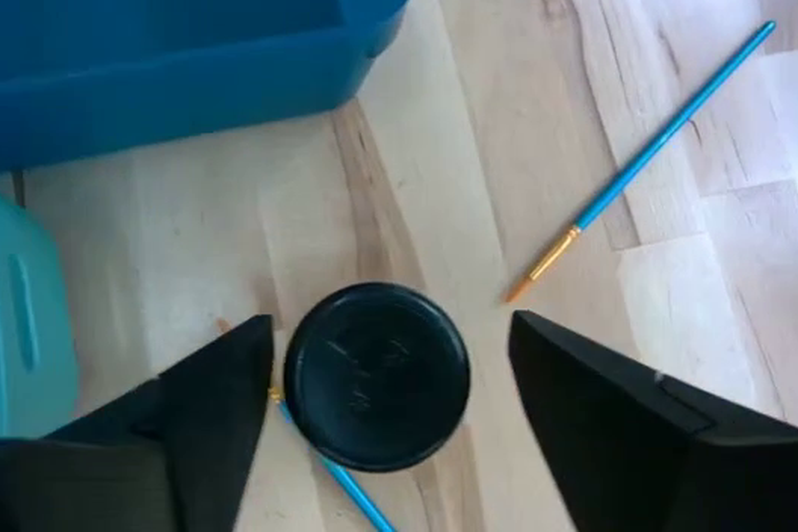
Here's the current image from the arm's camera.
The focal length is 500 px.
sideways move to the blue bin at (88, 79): Left 77 mm.
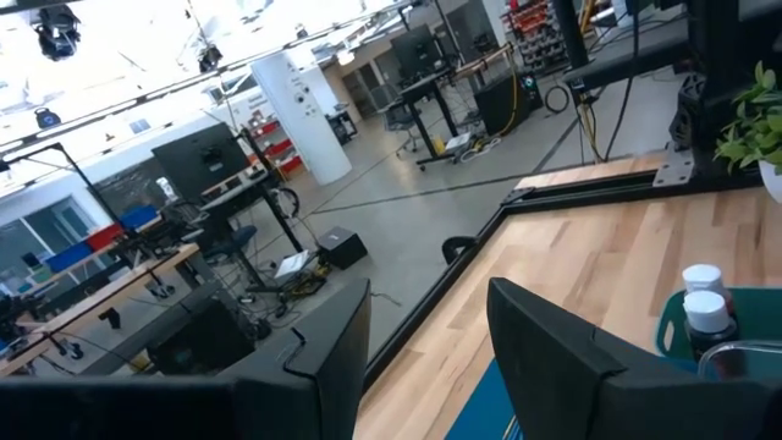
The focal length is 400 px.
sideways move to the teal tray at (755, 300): Right 310 mm.
